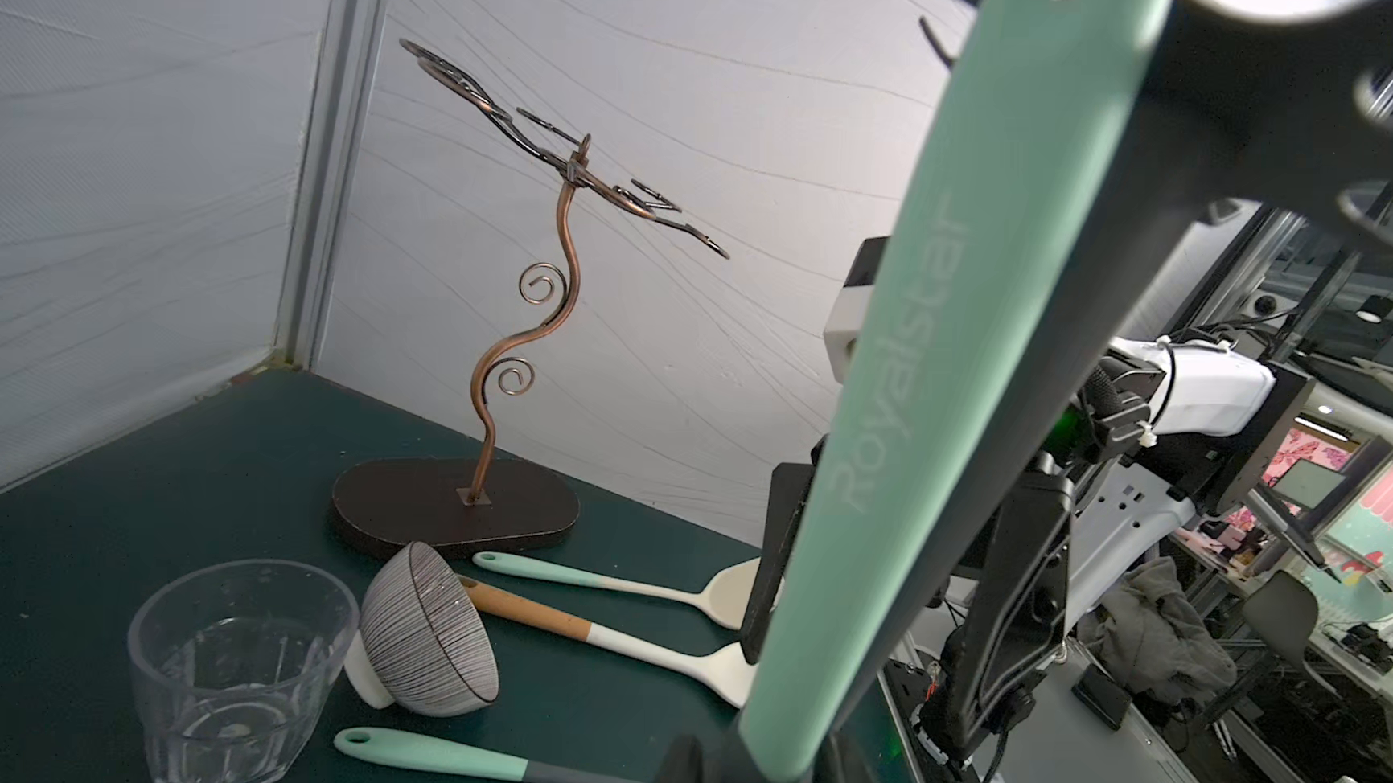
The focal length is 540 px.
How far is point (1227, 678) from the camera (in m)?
1.038
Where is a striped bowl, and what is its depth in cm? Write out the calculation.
Position in the image: (435, 632)
Opposite edges: (378, 572), (448, 717)
Size in pixels = √((448 - 378)² + (717 - 572)²) = 161 px
Real size ≈ 9.2 cm
Depth = focal length · real size / size in pixels = 540 · 9.2 / 161 = 30.9 cm
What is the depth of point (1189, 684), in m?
1.049
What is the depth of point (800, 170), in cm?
59.4
